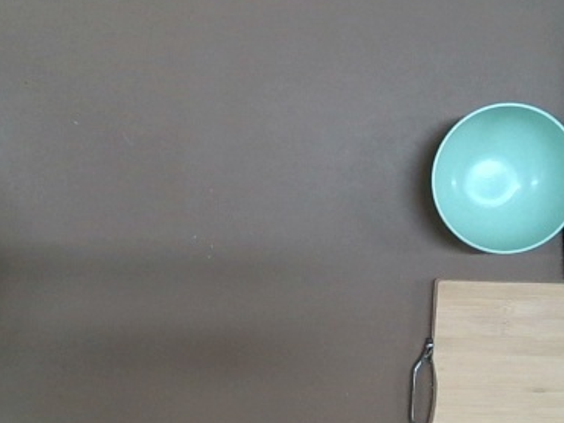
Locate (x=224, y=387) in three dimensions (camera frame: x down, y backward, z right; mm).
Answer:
(181, -595, -59)

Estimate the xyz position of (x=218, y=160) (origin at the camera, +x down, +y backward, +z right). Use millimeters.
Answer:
(-50, -589, -63)

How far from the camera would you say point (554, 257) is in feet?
1.885

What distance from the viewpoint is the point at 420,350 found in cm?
58.3

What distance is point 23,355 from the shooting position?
60.5cm

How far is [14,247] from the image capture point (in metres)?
0.602

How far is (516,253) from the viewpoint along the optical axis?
57.7cm

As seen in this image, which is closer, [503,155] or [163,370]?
[503,155]

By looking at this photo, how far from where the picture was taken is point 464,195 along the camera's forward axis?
1.856ft

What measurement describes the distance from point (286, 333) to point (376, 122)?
0.228 meters

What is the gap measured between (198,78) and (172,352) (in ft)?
0.905

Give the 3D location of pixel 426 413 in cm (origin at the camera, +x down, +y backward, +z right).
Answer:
(20.4, -58.0, 14.6)

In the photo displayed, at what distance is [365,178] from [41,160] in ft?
1.065

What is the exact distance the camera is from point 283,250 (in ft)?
1.930

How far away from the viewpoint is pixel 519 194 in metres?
0.562

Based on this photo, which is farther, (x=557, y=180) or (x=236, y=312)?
(x=236, y=312)

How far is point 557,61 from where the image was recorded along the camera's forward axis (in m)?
0.570

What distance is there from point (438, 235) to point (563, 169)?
0.127 m

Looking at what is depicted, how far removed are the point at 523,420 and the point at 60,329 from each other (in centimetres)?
47.8

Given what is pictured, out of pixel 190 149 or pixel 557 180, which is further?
pixel 190 149

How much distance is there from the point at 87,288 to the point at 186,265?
0.105 meters
